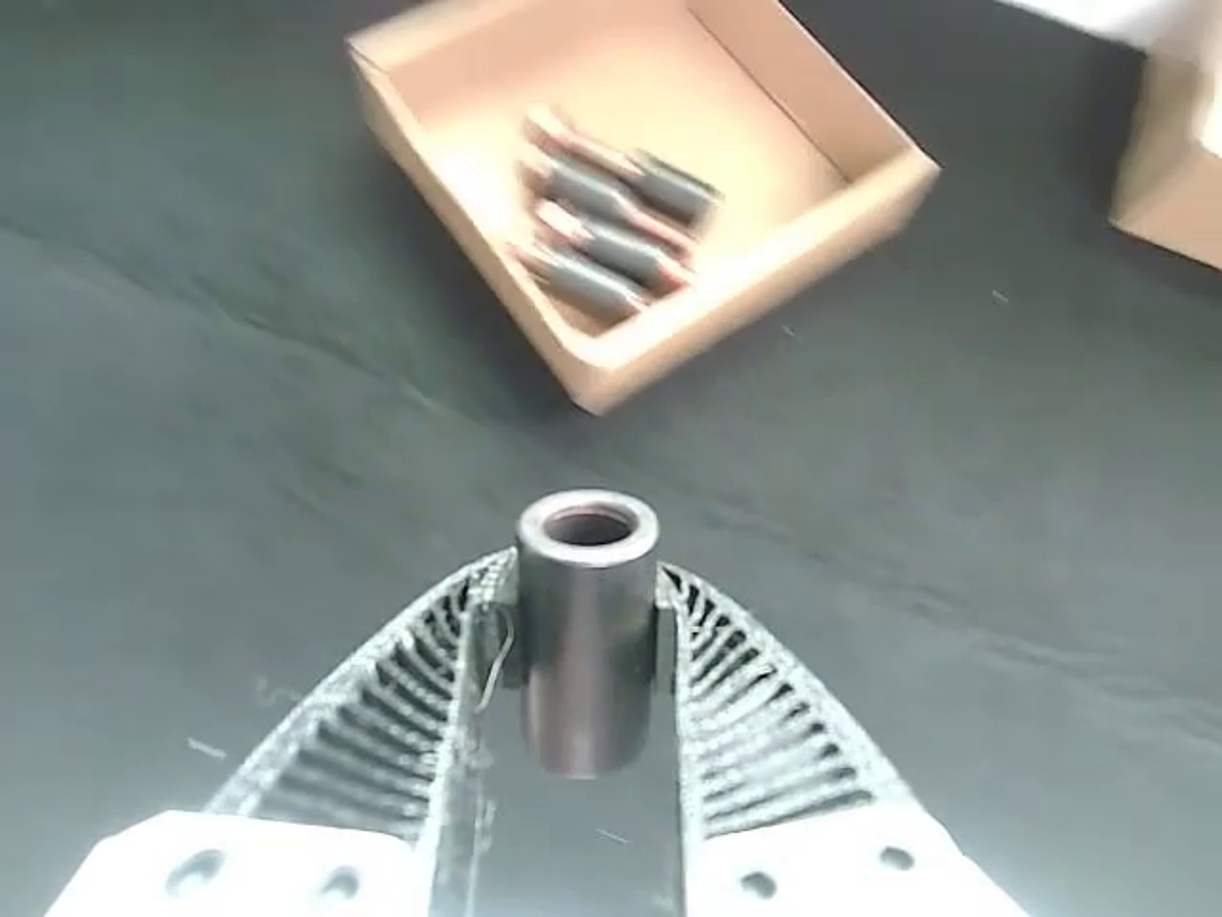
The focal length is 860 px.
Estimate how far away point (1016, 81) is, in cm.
43.7
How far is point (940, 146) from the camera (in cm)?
41.6
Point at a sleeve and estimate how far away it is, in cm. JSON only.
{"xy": [587, 661], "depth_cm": 12.1}
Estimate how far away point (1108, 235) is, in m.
0.399
